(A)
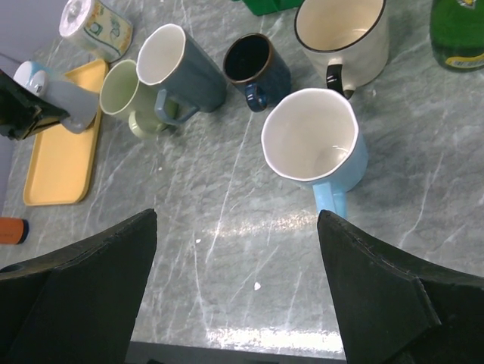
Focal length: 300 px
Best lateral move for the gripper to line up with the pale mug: right.
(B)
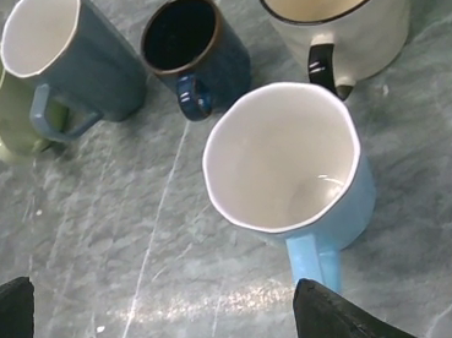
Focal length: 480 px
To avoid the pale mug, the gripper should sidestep left.
